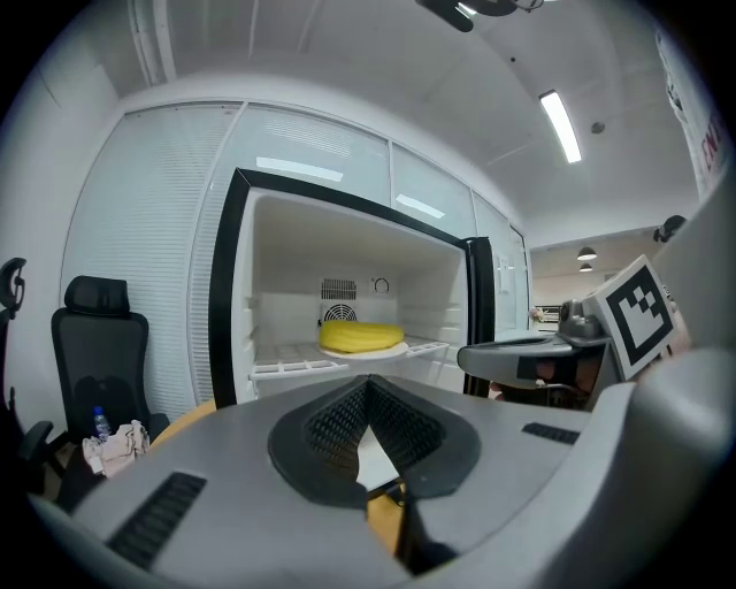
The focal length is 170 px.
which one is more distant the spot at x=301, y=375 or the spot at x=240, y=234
spot at x=301, y=375
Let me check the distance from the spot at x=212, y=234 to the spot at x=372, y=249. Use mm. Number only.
800
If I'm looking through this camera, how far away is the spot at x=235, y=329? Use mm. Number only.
129
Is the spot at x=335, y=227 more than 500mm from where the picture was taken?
nope
